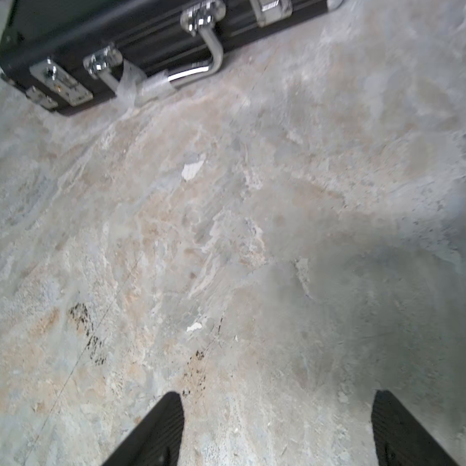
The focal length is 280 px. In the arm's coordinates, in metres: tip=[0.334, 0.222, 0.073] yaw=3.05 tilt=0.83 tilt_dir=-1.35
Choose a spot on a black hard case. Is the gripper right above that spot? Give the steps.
Black hard case: pixel (58, 27)
Spot straight below the gripper: (305, 385)
Error right in the picture ≈ -0.176 m
Error up in the picture ≈ 0.240 m
Picture right, in the arm's axes = (cos(yaw), sin(yaw)) = (cos(3.05), sin(3.05)) = (-0.996, 0.091)
Picture up, in the arm's axes = (-sin(yaw), cos(yaw)) = (-0.091, -0.996)
Move = error right × picture right + error up × picture up = -0.176 × (-0.996, 0.091) + 0.240 × (-0.091, -0.996) = (0.153, -0.255) m
Target = tip + move = (0.334, 0.222) + (0.153, -0.255) = (0.487, -0.033) m
Length of the move = √(0.153² + (-0.255)²) = 0.297 m
Lined up (within 0.02 m)? 0.297 ≥ 0.02, so no
